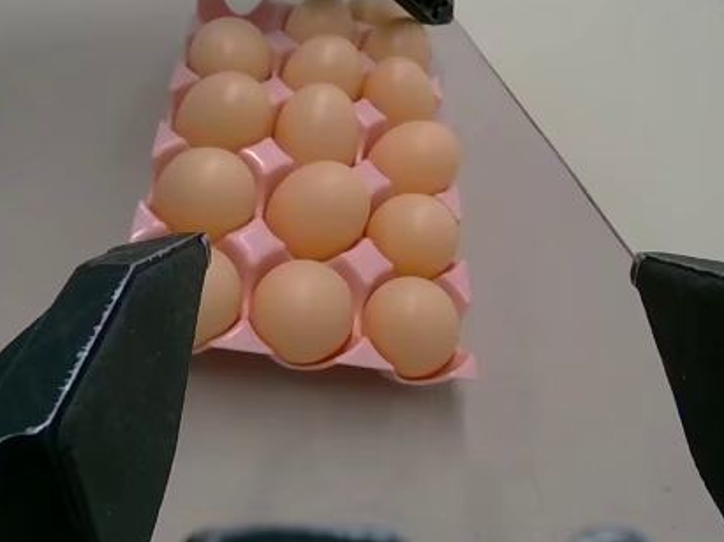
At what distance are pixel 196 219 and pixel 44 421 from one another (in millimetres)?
217

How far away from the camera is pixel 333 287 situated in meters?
0.261

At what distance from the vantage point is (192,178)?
27.2cm

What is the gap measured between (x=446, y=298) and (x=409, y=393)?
0.044 metres

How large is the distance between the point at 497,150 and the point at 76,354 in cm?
36.8

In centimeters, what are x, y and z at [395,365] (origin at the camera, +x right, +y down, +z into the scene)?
(1.3, 3.5, 26.9)

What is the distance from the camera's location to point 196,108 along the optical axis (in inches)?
11.96

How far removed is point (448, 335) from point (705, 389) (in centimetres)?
18.5

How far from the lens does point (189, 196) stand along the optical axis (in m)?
0.269

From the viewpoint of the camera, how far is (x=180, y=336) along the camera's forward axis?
9.1cm

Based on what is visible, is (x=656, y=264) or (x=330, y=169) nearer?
(x=656, y=264)

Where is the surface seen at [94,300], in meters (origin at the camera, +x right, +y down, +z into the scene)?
(-0.027, 0.003, 0.071)

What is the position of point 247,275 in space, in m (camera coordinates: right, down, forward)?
(-0.044, 0.001, 0.269)

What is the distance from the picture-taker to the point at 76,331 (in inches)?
2.65

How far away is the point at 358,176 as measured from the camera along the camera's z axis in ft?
0.976

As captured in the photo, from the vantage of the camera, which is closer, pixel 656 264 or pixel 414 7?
pixel 656 264

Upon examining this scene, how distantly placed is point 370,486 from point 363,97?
0.194 m

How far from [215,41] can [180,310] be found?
0.889ft

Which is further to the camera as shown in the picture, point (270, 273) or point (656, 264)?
point (270, 273)

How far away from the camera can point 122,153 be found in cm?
33.2

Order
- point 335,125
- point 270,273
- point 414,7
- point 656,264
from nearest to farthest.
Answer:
1. point 656,264
2. point 270,273
3. point 335,125
4. point 414,7

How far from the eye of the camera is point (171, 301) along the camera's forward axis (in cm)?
8.7

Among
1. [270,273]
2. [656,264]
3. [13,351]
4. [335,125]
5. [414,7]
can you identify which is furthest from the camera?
[414,7]
